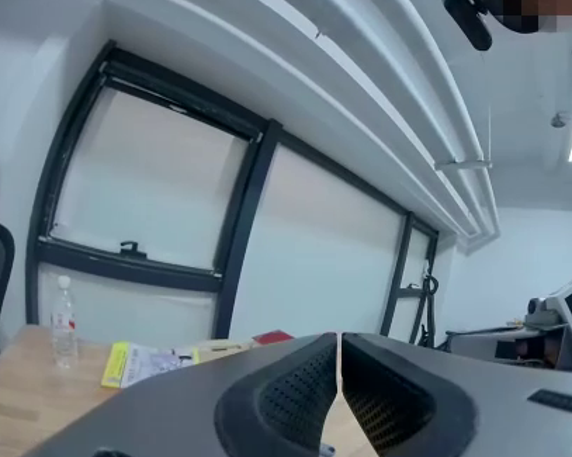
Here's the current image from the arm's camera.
farther object (pixel (276, 184) | pixel (405, 380))	Pixel (276, 184).
range to pixel (366, 193)	1.67 meters.
pixel (352, 258) depth from viewpoint	1.66 meters.
measured depth of pixel (489, 236)	2.34 meters.
pixel (374, 242) depth value	1.82 meters.
depth to pixel (503, 163)	2.18 meters.
measured distance pixel (489, 236) to pixel (503, 163)	1.25 meters.
line length pixel (405, 380) to pixel (352, 258)	1.69 meters.
